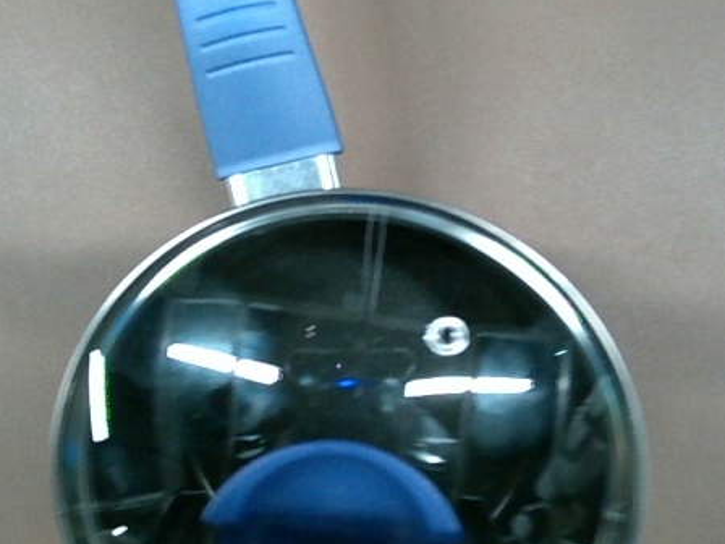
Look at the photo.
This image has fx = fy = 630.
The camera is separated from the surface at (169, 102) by 0.258m.
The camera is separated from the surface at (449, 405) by 0.177m.
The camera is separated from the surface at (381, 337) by 0.178m.
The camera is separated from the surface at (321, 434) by 0.178m.
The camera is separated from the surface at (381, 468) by 0.136m.
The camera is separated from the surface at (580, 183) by 0.253m.
